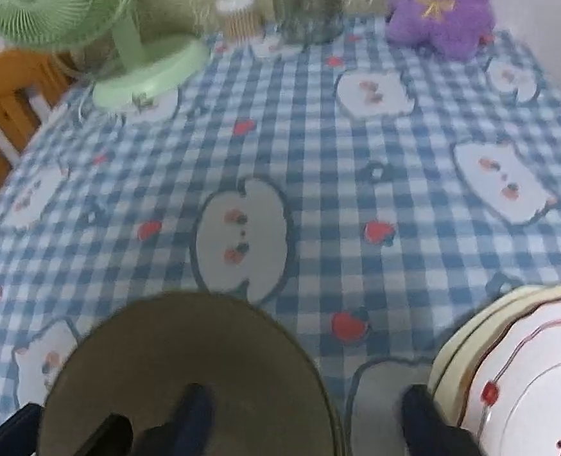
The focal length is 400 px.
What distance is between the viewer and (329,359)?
0.231m

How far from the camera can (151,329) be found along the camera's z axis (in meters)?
0.157

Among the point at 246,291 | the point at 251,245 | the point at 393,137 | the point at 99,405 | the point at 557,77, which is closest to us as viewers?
the point at 99,405

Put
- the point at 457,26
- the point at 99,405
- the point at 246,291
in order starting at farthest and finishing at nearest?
the point at 457,26 → the point at 246,291 → the point at 99,405

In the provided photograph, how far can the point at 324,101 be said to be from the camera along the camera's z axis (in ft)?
1.313

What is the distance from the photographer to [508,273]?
24.6 cm

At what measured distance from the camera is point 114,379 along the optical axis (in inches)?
5.90

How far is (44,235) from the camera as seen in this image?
1.145 feet

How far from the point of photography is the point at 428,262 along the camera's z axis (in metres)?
0.263

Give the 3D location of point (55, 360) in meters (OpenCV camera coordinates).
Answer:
(-0.178, 0.095, 0.260)

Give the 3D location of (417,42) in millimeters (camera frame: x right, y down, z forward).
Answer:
(169, -245, 449)

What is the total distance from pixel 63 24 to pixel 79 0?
37 mm

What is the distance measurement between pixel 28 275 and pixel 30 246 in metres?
0.036

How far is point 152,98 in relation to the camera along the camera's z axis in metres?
0.463

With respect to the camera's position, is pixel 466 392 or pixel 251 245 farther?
pixel 251 245

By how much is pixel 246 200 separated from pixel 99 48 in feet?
1.595

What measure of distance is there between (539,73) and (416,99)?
8.14 inches

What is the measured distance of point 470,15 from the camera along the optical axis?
1.283 ft

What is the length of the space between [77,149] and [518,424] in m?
0.498

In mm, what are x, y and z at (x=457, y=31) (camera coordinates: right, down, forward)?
(207, -249, 407)

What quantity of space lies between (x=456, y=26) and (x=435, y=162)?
22.1 cm

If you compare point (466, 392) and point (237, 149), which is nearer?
point (466, 392)

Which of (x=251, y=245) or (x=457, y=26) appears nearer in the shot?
(x=251, y=245)
